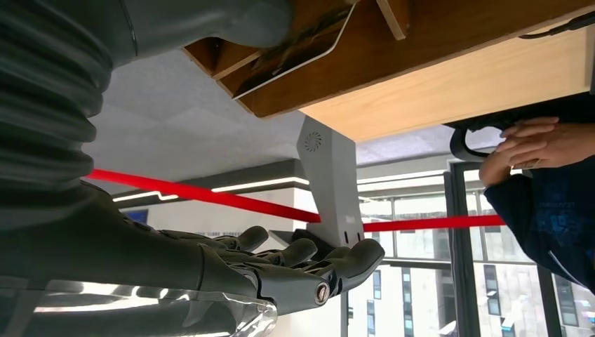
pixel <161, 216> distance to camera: 5.05 m
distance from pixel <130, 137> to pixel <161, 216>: 2.40 m
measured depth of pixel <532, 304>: 3.17 m
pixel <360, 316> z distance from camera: 4.16 m
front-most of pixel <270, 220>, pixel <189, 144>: Pixel <189, 144>
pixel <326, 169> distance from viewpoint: 1.33 m
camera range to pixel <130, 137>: 3.01 m
